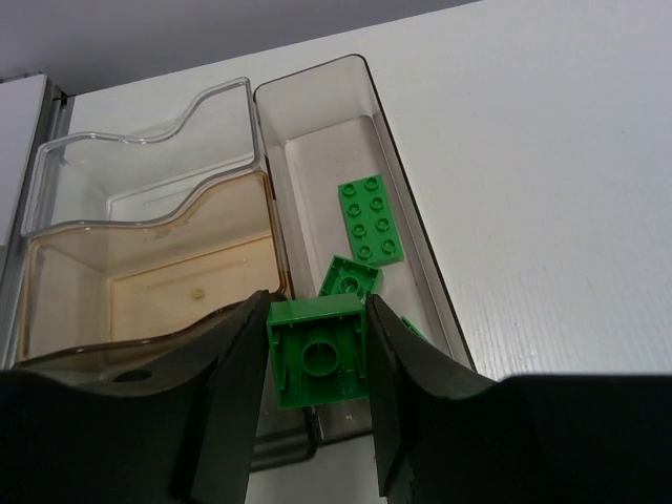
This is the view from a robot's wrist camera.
What's the distance from my viewpoint to the spot at pixel (334, 204)? A rough figure will do. Spell it out.
Answer:
Two hundred ninety-nine millimetres
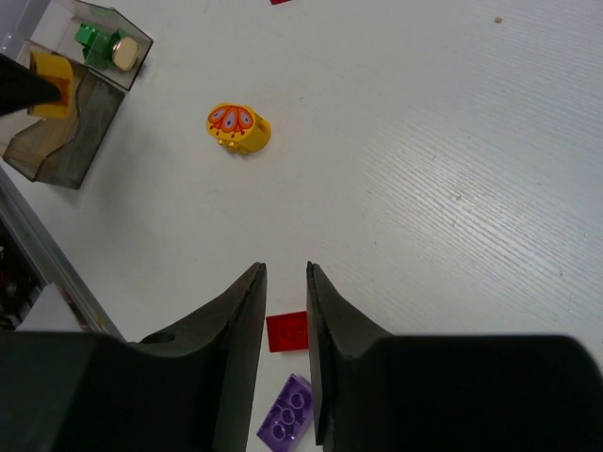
What's the distance from my viewpoint to the spot at pixel (259, 107)? A rough figure will do. Spell it out.
Answer:
Four hundred seven millimetres
